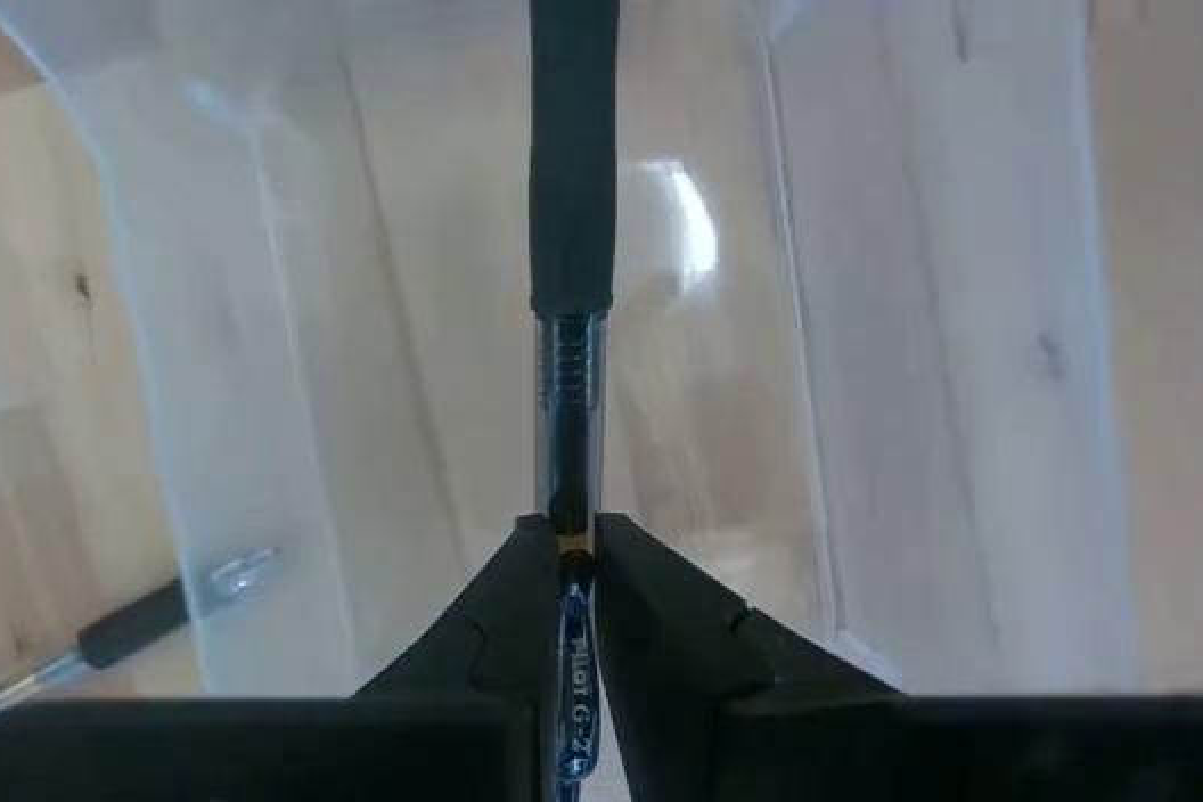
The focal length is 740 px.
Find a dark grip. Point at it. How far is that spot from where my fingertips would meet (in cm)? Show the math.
Where the fingertips would meet: pixel (574, 539), depth ≈ 10.9 cm
Dark grip: pixel (579, 285), depth ≈ 9.5 cm
Forward = object depth − fingertip depth = 9.5 − 10.9 = -1.4 cm
Right of the fingertips ≈ -0.1 cm
Down from the fingertips ≈ -3.5 cm
Total distance = √(forward² + right² + down²) = √((-1.4)² + (-0.1)² + (-3.5)²) = 3.8 cm
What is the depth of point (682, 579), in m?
0.08
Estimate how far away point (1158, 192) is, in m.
0.17
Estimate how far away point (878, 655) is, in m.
0.18
